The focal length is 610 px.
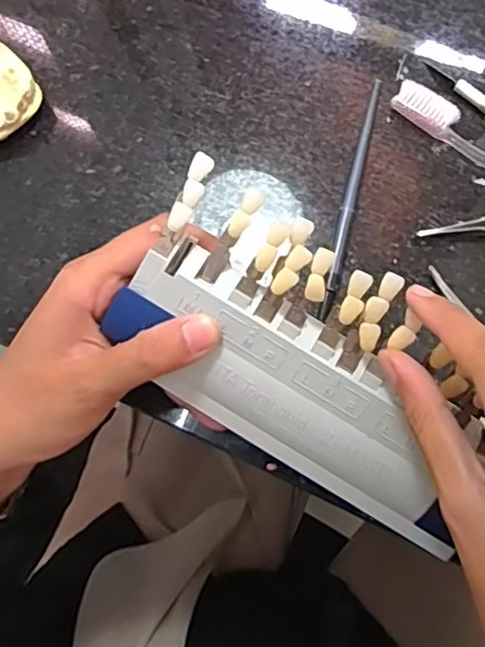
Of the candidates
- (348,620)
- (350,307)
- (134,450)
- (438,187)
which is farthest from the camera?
(134,450)

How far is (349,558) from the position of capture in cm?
58.7

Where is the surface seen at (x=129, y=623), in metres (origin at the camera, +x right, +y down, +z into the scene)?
(-0.068, 0.181, 0.429)

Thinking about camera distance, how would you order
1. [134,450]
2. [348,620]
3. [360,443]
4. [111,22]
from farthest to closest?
1. [134,450]
2. [348,620]
3. [111,22]
4. [360,443]

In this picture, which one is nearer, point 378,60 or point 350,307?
point 350,307

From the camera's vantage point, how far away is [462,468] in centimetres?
21.2

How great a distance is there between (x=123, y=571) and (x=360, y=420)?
10.89 inches

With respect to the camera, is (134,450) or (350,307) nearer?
(350,307)

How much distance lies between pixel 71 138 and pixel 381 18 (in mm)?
200

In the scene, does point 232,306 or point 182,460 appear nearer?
point 232,306

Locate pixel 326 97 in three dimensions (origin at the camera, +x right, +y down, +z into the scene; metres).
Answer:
(0.049, -0.132, 0.338)

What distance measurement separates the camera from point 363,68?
0.340 metres

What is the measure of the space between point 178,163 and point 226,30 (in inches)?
3.67

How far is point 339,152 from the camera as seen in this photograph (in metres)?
0.331

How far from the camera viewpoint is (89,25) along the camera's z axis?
14.07 inches

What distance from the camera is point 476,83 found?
1.091 feet

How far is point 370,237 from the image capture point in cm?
32.0

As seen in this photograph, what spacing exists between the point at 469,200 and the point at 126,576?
0.339 m

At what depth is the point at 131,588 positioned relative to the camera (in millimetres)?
451

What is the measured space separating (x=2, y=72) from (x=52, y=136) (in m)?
0.046

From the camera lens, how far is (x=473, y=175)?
32.3cm

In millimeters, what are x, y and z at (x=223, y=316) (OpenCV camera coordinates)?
(-7, -4, 248)

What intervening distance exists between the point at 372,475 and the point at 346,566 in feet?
1.145
